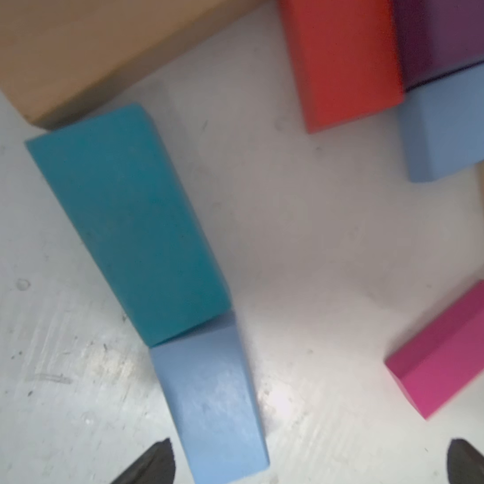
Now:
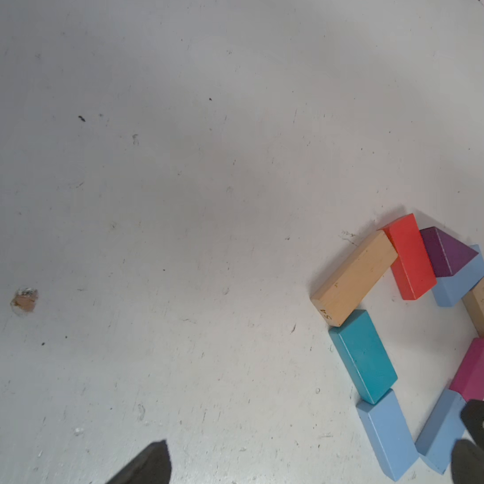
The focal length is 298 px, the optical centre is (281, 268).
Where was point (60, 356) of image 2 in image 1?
out of view
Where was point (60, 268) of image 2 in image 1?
out of view
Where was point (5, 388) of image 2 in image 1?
out of view
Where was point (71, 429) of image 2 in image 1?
out of view
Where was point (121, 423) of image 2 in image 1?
out of view
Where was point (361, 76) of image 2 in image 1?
out of view
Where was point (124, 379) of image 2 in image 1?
out of view
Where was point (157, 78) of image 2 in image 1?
out of view
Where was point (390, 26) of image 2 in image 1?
out of view
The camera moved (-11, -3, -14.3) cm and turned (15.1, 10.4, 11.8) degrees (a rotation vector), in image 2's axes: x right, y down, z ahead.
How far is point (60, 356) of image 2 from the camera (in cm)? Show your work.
In image 1: out of view, so can't triangulate
Depth by eye ≈ 15.1 cm
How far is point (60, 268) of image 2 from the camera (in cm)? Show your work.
In image 1: out of view, so can't triangulate
Depth by eye ≈ 15.3 cm
